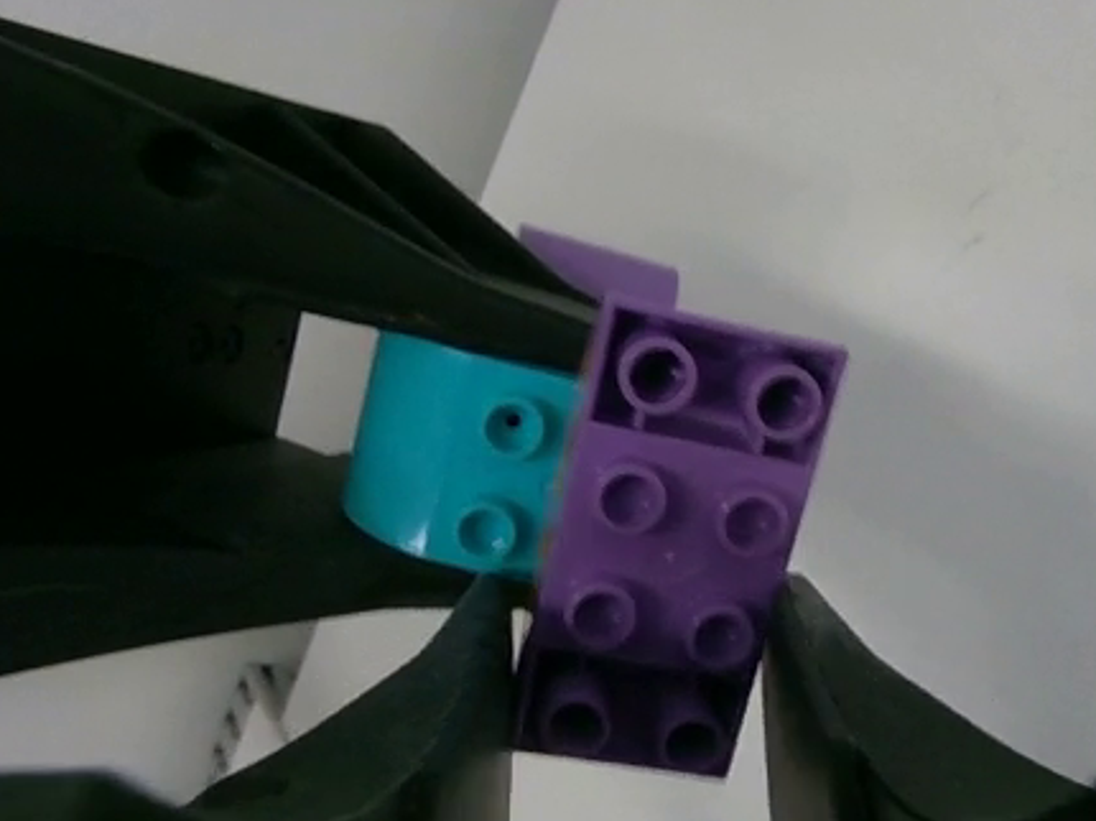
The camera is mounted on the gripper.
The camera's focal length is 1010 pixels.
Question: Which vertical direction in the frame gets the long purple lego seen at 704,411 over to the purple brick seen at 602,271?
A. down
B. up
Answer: B. up

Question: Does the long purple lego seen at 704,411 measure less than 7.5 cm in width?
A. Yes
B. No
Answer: A. Yes

